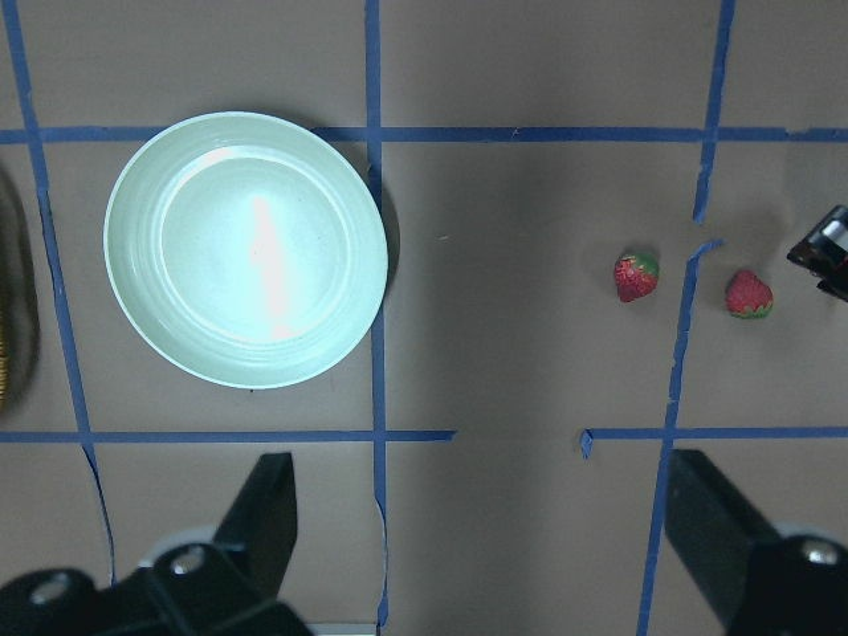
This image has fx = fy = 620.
For this image, determine the depth of the plate at <245, 237>. Give it in cm. Leave out the unit. 45.1
Should the gripper go up or down in the onboard camera view so it's aimed squarely at the plate at <245, 237>? up
Please report the left/right offset of the plate at <245, 237> from the gripper. Give it in cm. left 15.6
